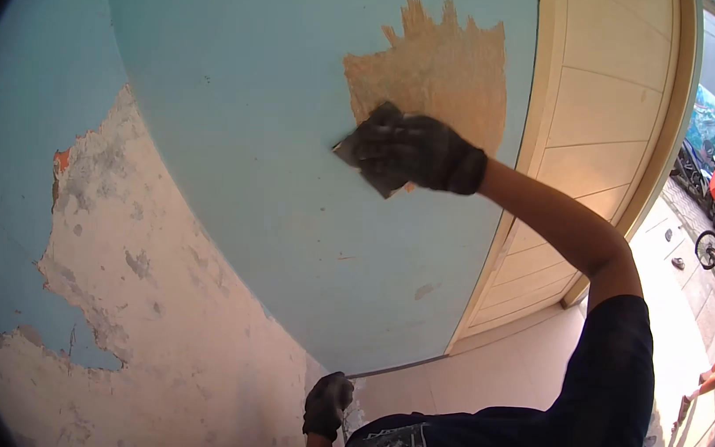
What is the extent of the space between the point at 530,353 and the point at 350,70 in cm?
236.1

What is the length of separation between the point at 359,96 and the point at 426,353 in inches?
48.78

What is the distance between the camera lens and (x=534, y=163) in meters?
0.555

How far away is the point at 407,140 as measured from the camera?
367 millimetres

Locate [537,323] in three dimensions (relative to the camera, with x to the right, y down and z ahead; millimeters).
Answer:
(1281, 730, 1525)

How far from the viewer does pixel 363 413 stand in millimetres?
1260

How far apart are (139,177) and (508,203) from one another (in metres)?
0.526

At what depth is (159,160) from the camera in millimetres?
336

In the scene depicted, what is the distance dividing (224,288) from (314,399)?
0.294 meters

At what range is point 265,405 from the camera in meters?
0.504

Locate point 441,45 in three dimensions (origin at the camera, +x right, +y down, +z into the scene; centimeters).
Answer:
(11.0, -23.8, 29.2)

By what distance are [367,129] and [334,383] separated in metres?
0.499

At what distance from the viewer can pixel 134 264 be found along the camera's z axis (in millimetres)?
259

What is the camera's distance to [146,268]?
0.279 m

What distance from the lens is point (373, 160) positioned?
40.1 cm

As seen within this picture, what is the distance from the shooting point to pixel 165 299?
30.4 cm

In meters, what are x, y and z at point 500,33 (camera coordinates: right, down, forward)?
(0.202, -0.269, 0.274)

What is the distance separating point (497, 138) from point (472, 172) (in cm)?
12.6
